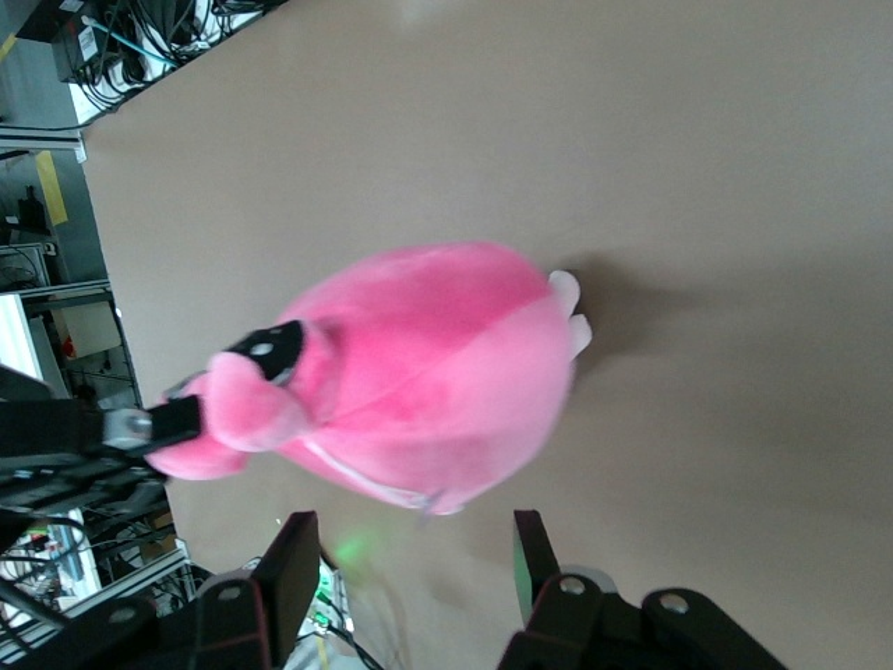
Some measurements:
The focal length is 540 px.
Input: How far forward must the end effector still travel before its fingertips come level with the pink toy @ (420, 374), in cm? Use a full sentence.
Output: Ignoring sideways offset, the pink toy @ (420, 374) is ahead of the fingertips along the tool axis by 14.0 cm.
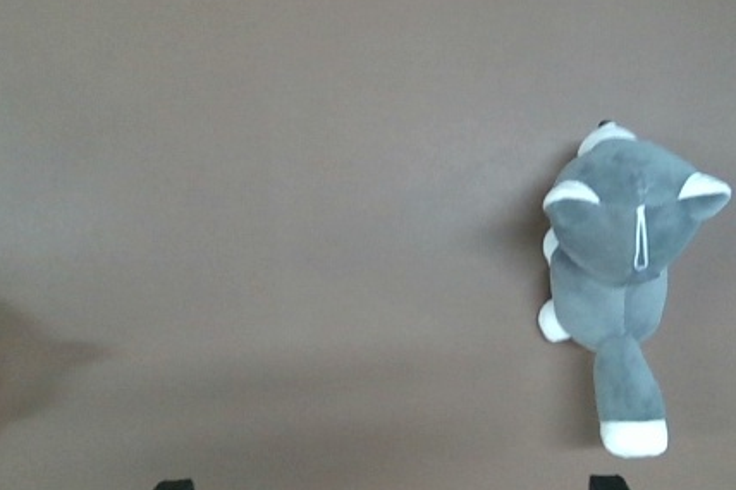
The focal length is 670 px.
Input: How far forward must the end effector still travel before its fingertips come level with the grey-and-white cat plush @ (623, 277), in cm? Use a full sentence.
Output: Ignoring sideways offset, the grey-and-white cat plush @ (623, 277) is ahead of the fingertips along the tool axis by 35.9 cm.
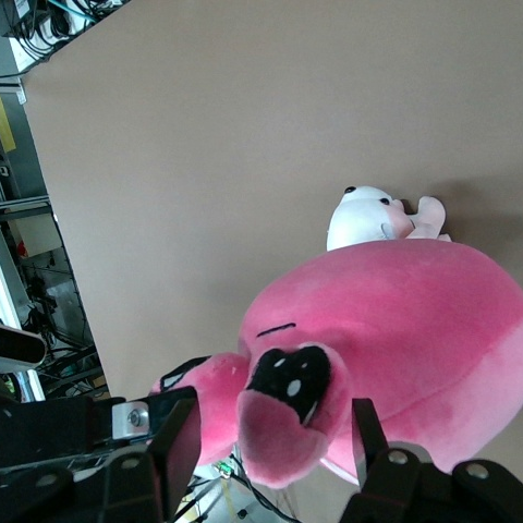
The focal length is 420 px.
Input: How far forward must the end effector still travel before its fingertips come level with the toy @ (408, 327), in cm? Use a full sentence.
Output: Ignoring sideways offset, the toy @ (408, 327) is ahead of the fingertips along the tool axis by 4.6 cm.
